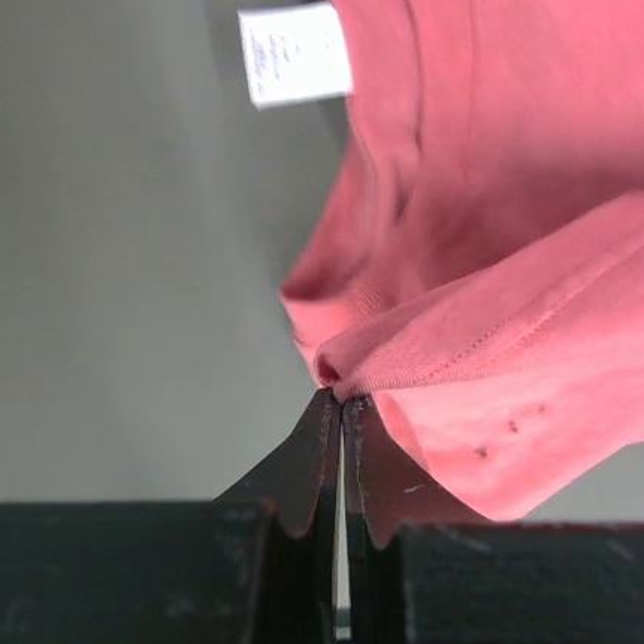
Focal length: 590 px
How much jaw opening does the white label require?
That'd be about 33 mm.

